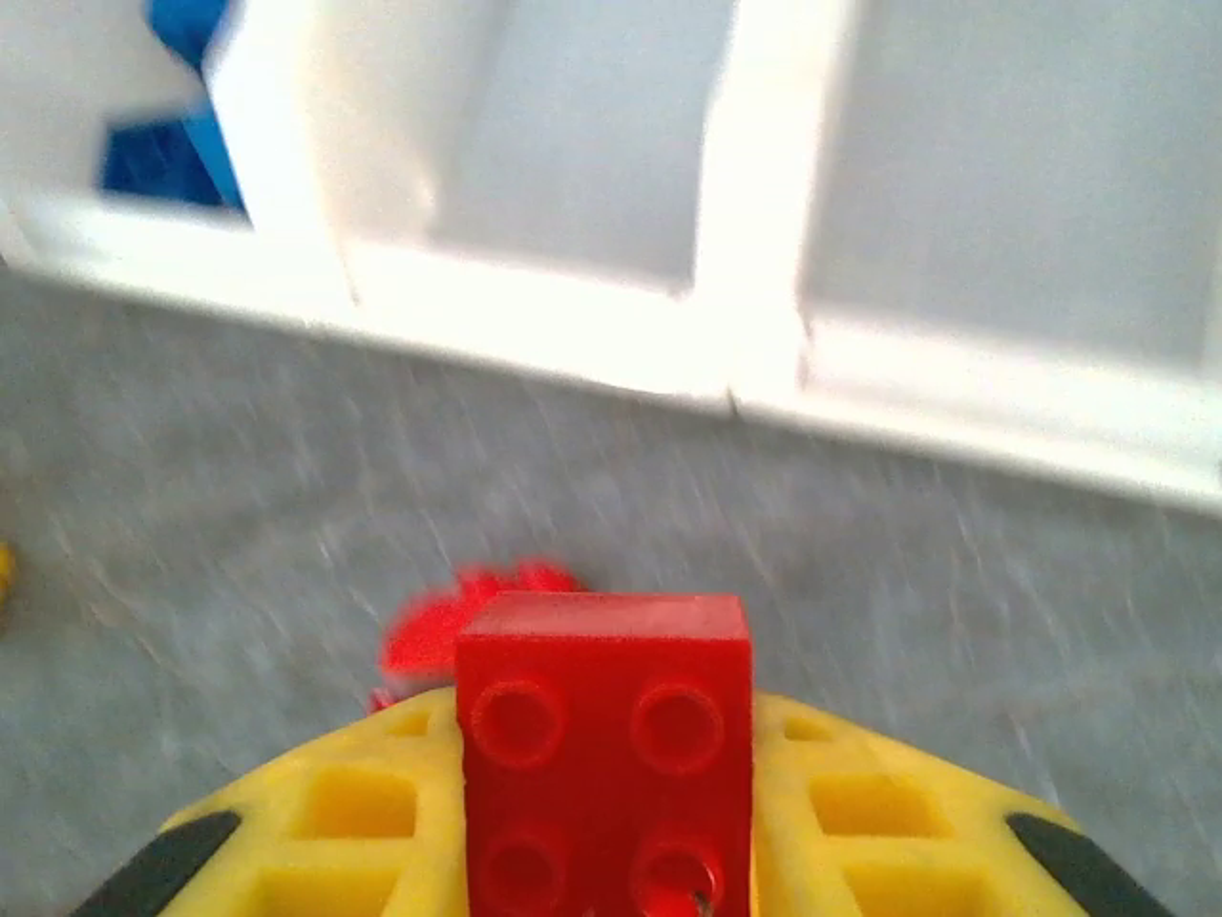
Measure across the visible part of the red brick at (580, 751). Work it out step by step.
True size ~ 2.9 cm
Opposite edges: (463, 751), (753, 751)
Size in the image = 753 - 463 = 290 px
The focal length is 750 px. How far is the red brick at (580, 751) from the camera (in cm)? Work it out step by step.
Distance = focal length * true size / size in the image = 750 * 2.9 / 290 = 7.5 cm
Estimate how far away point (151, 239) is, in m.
0.218
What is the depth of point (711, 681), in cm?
7.4
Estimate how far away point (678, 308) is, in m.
0.173
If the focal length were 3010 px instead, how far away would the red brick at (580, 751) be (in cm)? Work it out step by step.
Distance = focal length * true size / size in the image = 3010 * 2.9 / 290 = 30.1 cm
